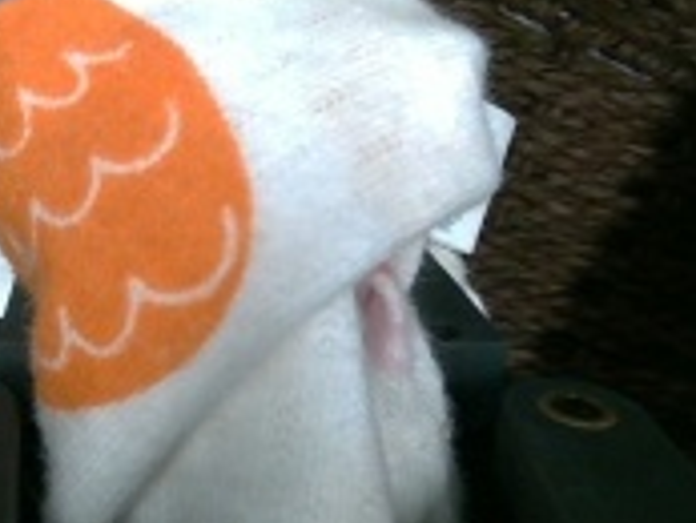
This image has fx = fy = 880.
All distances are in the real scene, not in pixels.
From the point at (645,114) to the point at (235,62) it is 121 millimetres.
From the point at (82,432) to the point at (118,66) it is 31 millimetres.
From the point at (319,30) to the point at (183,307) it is 26 millimetres.
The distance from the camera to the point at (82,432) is 70 millimetres.
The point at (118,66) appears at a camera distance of 71 millimetres.
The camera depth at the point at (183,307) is 69 millimetres.
